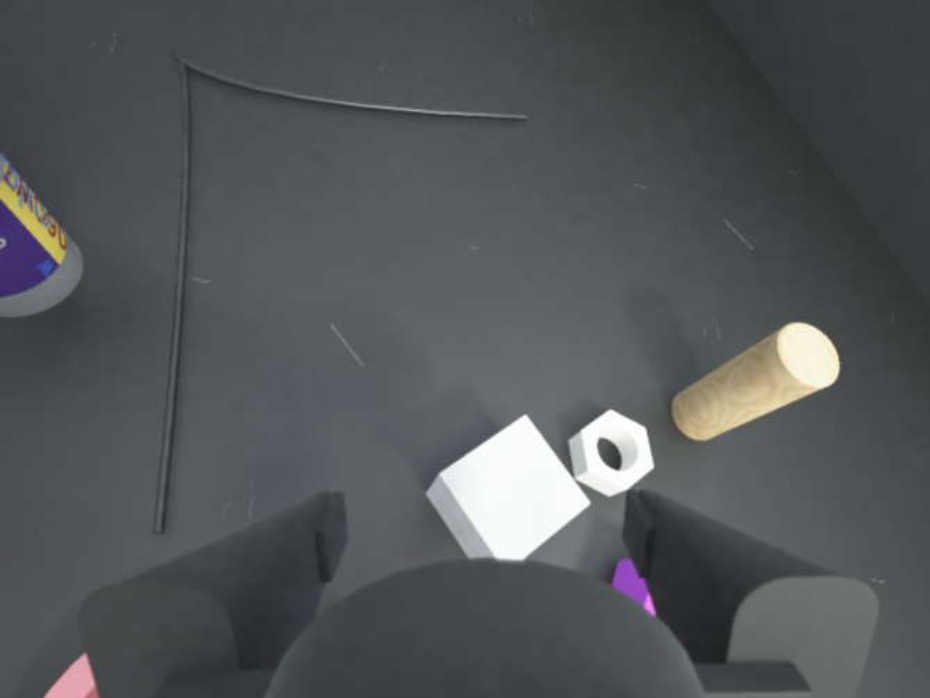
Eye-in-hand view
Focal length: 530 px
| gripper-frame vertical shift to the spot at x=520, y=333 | Up: 0.010 m |
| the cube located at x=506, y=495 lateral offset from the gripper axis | Right: 0.007 m |
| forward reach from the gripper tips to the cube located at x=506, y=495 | 0.056 m |
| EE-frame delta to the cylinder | Right: 0.111 m, up: 0.004 m and forward: 0.088 m |
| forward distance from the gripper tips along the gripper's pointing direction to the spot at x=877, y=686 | 0.070 m |
